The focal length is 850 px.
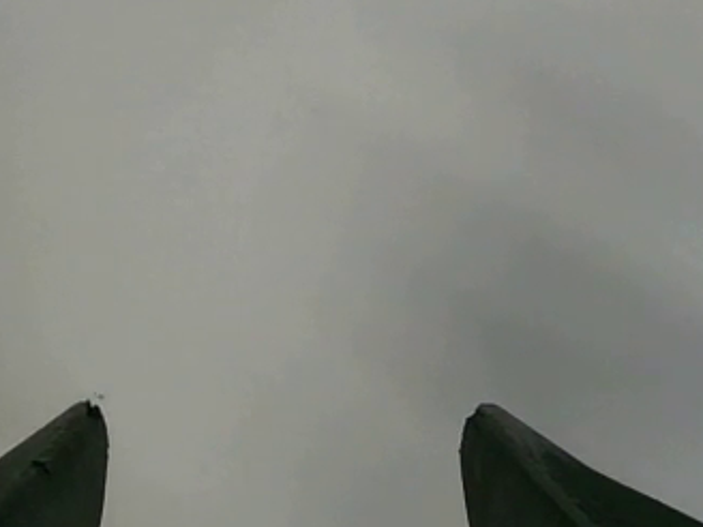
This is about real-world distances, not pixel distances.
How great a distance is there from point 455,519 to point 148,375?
0.622 feet

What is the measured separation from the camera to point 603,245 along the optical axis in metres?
0.339

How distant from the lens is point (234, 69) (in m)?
0.431

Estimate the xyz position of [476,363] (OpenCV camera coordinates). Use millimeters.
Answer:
(53, 43, 365)

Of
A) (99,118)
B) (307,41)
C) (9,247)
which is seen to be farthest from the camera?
(9,247)

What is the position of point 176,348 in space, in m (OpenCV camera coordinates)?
(-0.095, 0.046, 0.451)

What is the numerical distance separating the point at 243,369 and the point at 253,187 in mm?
93

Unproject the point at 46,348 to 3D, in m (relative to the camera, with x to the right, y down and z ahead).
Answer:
(-0.188, 0.052, 0.505)

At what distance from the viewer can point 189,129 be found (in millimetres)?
446

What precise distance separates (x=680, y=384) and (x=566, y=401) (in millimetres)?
44

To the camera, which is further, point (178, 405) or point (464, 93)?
point (178, 405)

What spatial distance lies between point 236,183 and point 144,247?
0.072 meters

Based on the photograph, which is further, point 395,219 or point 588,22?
point 395,219

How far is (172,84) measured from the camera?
0.453 m

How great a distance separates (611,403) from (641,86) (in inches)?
4.85

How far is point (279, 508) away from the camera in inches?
16.40

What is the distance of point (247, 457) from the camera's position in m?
0.426

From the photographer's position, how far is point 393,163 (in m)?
0.386

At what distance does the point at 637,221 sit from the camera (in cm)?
33.2

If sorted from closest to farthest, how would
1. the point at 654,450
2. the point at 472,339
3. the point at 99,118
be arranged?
1. the point at 654,450
2. the point at 472,339
3. the point at 99,118

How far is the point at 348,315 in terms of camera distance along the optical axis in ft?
1.304

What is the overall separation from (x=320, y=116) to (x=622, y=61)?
0.456 ft

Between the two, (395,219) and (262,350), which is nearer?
(395,219)
